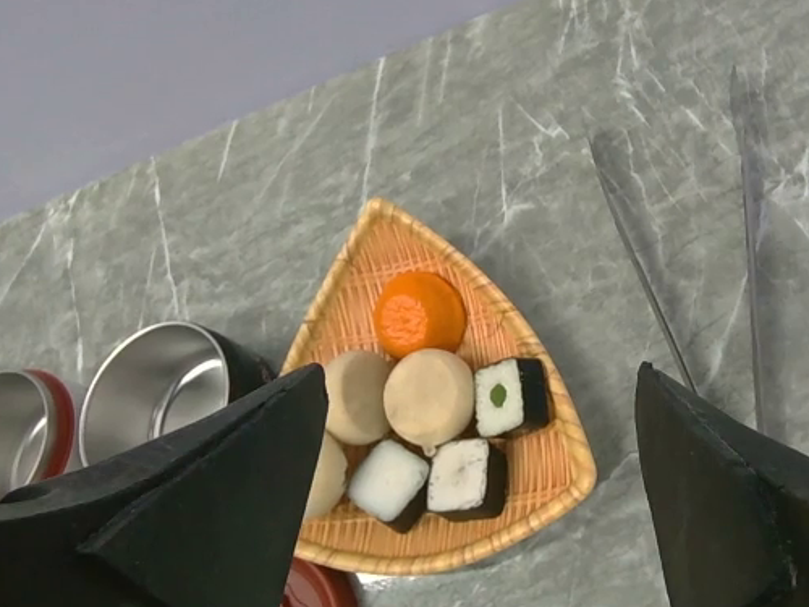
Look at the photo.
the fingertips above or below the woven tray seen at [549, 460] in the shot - above
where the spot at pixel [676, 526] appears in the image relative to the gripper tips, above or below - below
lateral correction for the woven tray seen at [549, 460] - right
